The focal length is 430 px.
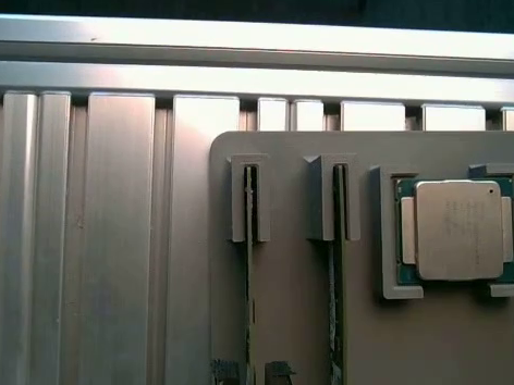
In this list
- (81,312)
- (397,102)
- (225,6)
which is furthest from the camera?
(225,6)

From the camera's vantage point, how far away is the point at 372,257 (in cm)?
19.6

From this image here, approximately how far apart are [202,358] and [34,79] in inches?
5.98

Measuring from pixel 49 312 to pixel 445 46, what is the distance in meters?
0.228

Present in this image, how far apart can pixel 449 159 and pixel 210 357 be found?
0.143 meters

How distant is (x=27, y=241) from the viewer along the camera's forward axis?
0.191 meters

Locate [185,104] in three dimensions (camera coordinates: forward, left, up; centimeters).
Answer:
(20.3, 3.4, 4.2)

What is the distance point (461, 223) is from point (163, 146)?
0.137 m

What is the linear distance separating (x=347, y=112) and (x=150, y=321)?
0.135 meters

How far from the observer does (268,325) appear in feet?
0.626

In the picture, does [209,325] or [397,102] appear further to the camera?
[397,102]

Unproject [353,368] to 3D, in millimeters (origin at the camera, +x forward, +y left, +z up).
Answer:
(192, -43, -79)

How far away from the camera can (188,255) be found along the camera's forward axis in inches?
7.69

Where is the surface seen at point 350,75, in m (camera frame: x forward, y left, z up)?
(0.213, -0.045, 0.057)

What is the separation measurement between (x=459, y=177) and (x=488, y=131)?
0.034 meters

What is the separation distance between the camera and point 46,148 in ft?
0.641

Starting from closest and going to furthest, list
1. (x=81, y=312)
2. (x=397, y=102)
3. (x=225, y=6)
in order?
(x=81, y=312) < (x=397, y=102) < (x=225, y=6)

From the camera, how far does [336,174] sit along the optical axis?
0.173 meters

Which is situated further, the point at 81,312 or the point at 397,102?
the point at 397,102

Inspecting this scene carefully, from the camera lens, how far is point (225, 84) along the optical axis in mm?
206

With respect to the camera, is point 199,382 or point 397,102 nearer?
point 199,382

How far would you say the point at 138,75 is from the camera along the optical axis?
202 millimetres

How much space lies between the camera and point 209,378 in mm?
191
